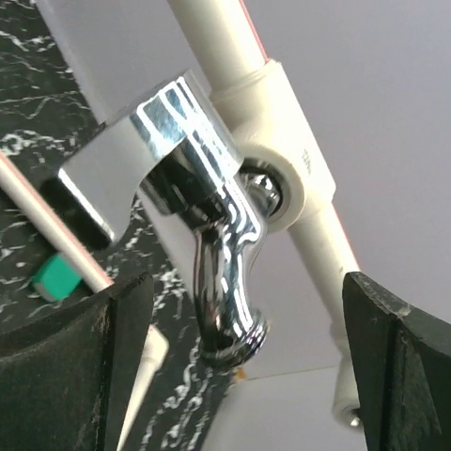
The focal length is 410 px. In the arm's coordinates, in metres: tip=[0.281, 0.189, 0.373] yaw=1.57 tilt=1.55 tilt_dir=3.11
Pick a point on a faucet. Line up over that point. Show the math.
Faucet: at (163, 154)
Where the gripper would land: left of the image
Gap right in the image ≈ -0.067 m (as if seen from straight overhead; perspective puts the point's pixel right of the landing spot)
Gap up in the image ≈ -0.009 m
Image right, in the arm's axes = (cos(yaw), sin(yaw)) = (cos(1.57), sin(1.57)) = (0.001, 1.000)
Image up, in the arm's axes = (-sin(yaw), cos(yaw)) = (-1.000, 0.001)
Move = gap right · image right + gap up · image up = -0.067 · (0.001, 1.000) + (-0.009) · (-1.000, 0.001) = (0.009, -0.067) m
Goal = tip + move = (0.281, 0.189) + (0.009, -0.067) = (0.290, 0.122) m
Distance to move = √(0.009² + (-0.067)²) = 0.068 m
Lined up already (within 0.02 m)? 0.068 ≥ 0.02, so no
